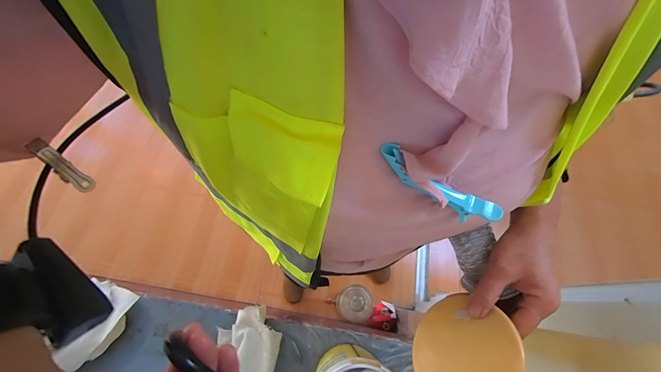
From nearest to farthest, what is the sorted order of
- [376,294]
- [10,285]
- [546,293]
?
[10,285] → [546,293] → [376,294]

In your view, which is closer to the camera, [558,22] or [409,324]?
[558,22]

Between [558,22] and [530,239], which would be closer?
[558,22]

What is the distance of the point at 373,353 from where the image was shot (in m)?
0.53

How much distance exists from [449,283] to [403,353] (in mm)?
873

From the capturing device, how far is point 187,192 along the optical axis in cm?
151.8

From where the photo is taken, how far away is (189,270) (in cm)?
132.0

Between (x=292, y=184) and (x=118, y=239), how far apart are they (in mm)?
1503

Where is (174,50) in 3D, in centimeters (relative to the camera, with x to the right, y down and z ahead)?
(-7.9, -6.8, 14.3)

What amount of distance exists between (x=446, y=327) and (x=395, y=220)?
7.26 inches

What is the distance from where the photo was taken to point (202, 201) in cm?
147.6

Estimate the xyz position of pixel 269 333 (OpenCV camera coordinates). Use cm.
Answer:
(-10.9, 26.5, 51.0)

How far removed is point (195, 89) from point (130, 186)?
1509mm

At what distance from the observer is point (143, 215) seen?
4.534 ft

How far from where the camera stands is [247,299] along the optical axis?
1.26 metres

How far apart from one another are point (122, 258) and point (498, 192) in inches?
60.74

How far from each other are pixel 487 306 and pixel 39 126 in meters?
0.42

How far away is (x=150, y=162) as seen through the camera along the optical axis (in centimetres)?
145.3

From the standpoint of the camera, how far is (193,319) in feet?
1.80

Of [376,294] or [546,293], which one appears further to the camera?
[376,294]

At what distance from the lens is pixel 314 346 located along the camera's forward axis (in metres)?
0.53

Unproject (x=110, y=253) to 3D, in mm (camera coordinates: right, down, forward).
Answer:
(-991, 303, 1278)

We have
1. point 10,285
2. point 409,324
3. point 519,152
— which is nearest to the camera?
point 10,285
